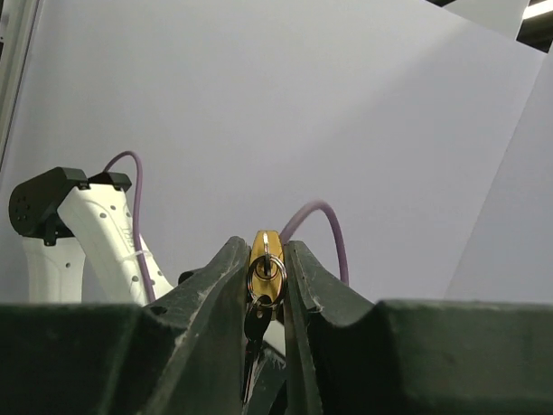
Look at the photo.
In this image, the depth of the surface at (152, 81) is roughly 66.0 cm.
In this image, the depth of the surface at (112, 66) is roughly 64.1 cm.
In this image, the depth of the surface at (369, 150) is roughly 77.2 cm.
